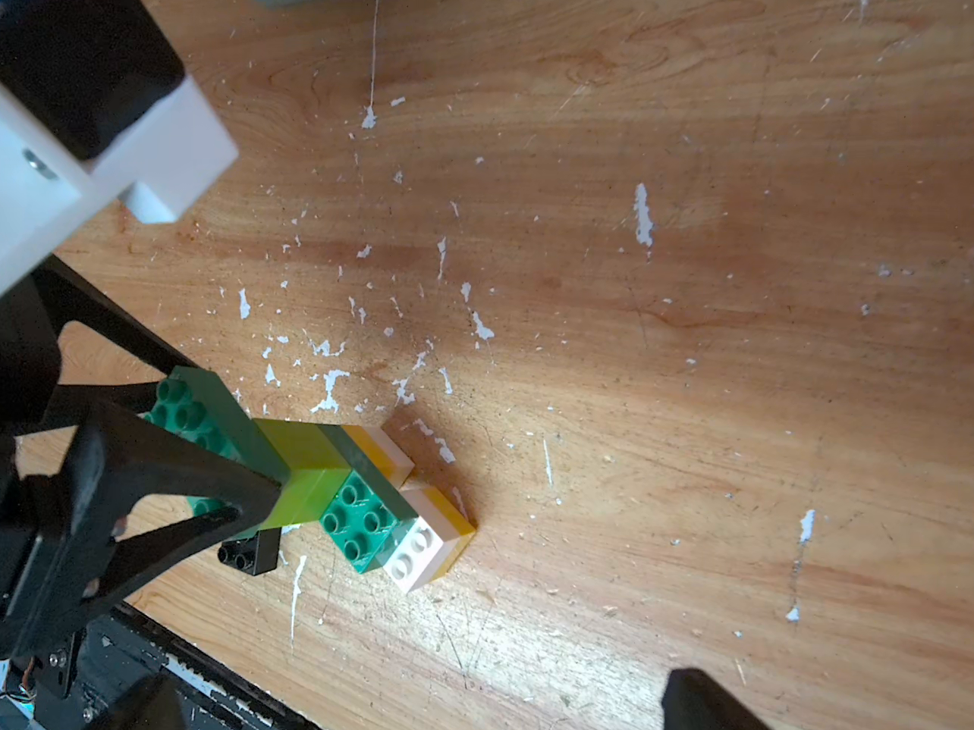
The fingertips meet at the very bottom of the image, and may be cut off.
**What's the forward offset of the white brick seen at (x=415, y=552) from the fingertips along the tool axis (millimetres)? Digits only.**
121

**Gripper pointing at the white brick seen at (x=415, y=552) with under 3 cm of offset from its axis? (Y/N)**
N

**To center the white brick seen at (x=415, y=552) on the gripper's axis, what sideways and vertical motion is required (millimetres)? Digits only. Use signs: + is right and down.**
[-4, 74]

